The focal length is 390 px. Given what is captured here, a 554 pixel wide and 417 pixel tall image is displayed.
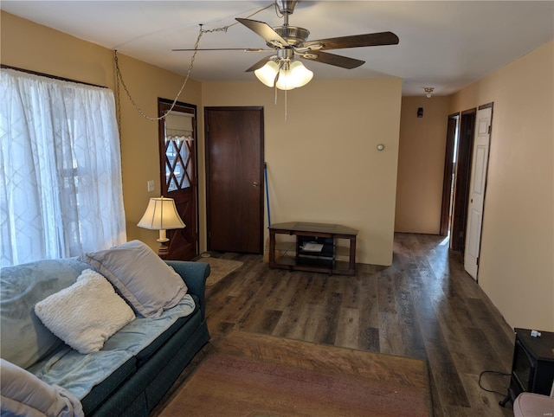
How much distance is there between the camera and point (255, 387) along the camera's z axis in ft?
8.32

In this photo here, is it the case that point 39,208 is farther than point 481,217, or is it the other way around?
point 481,217

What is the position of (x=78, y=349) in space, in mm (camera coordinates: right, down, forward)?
(-1078, 764, 2121)

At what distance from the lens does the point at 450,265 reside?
527 centimetres

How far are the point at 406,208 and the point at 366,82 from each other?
3.03 meters

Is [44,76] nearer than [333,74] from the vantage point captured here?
Yes

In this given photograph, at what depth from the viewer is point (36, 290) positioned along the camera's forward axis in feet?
7.27

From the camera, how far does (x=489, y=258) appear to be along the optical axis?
4.12 metres

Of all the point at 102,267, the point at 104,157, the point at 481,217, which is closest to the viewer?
the point at 102,267

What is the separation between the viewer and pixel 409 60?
3791 mm

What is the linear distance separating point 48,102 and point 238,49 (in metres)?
1.57

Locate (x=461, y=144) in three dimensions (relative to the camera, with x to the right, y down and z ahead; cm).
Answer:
(269, -94, 569)

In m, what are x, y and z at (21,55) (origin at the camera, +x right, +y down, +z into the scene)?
(-1.73, -1.03, 2.64)

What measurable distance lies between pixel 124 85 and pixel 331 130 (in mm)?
2546

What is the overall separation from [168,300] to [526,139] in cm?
317

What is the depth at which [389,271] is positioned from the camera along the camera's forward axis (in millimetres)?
4953

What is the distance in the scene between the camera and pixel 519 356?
2365 millimetres

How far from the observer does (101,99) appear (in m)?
3.34

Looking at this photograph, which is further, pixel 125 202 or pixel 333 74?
pixel 333 74

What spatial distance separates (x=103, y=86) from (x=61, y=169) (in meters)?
0.90

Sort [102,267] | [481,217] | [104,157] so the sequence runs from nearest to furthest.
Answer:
1. [102,267]
2. [104,157]
3. [481,217]

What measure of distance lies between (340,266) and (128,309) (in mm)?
2976

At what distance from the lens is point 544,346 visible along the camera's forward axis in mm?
2215
